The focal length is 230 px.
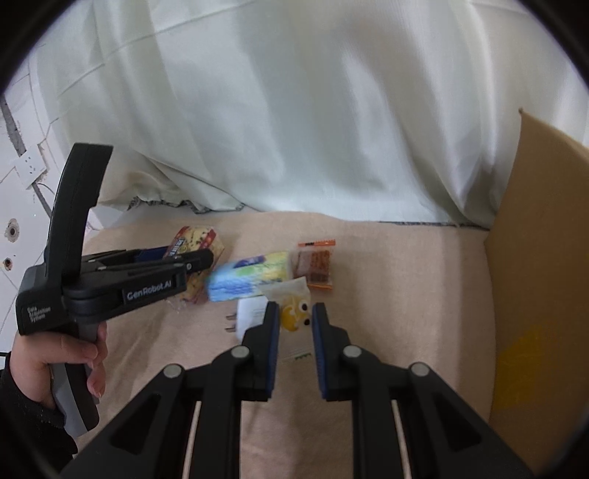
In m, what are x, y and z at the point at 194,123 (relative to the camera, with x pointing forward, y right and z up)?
(0.244, -0.134, 0.169)

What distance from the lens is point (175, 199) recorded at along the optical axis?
0.394 metres

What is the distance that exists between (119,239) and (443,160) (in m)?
0.554

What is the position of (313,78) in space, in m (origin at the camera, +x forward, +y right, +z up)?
(0.189, 0.019, 0.185)

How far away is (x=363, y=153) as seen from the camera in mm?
248

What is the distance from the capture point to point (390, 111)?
0.611ft

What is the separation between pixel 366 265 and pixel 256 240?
0.133 metres

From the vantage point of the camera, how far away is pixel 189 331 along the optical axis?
19.7 cm

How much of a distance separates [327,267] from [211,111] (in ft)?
0.789

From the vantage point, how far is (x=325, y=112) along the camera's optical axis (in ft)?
0.725

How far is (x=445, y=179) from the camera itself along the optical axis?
8.18 inches

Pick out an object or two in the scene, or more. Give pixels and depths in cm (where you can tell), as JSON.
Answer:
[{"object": "beige cloth", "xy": [405, 294], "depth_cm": 18.5}, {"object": "white charger plug", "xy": [250, 313], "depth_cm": 17.4}, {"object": "orange strip", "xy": [318, 266], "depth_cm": 21.6}, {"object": "blue-and-yellow tissue pack", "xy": [250, 279], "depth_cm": 17.4}, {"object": "cardboard box wall", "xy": [533, 276]}]

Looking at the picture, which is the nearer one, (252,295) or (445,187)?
(252,295)

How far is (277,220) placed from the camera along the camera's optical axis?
0.289 meters

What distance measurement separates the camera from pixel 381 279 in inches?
7.94

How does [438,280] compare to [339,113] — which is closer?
[438,280]

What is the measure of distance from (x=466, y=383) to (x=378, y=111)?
0.266 metres

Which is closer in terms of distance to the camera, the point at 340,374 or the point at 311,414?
the point at 340,374
